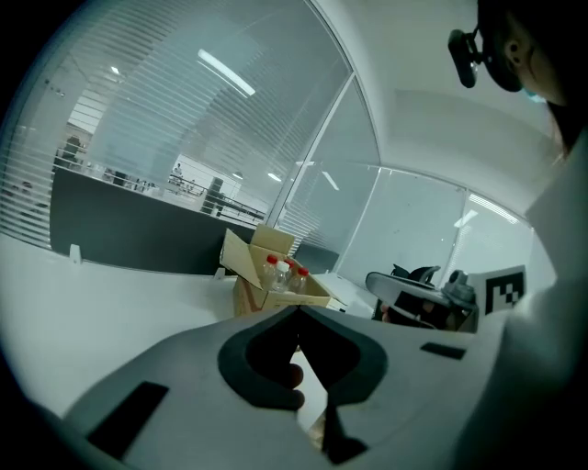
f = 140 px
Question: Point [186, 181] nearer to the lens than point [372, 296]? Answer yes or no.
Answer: Yes

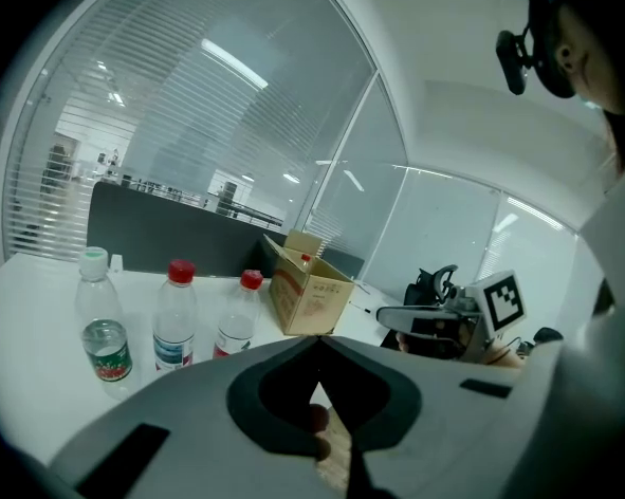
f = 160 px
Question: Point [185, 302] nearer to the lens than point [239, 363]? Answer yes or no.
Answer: No

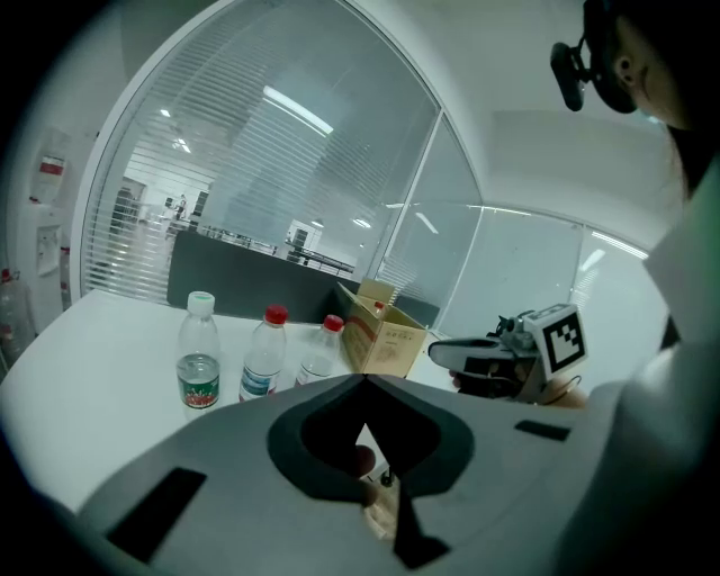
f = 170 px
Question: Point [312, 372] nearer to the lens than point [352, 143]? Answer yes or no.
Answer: Yes

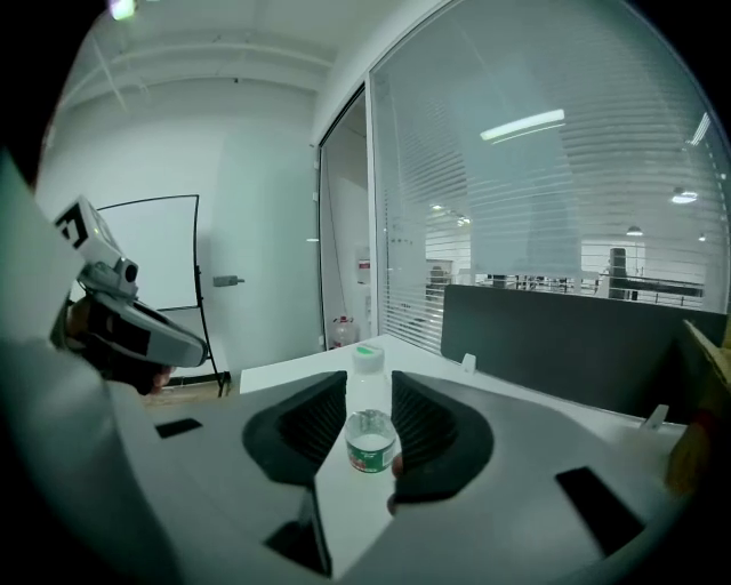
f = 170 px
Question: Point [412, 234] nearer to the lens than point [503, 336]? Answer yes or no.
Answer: No

